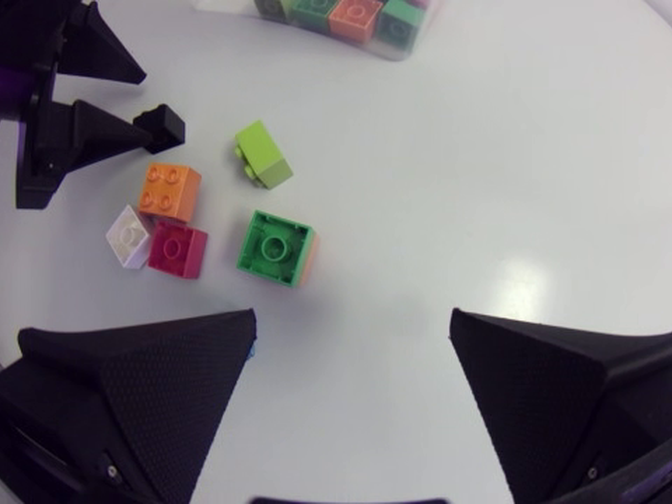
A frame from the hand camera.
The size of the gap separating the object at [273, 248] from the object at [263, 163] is 2 cm.
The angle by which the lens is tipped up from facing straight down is 7°.
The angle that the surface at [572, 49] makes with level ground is 0°.
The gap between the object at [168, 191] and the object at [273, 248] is 4 cm.
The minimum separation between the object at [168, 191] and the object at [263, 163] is 3 cm.
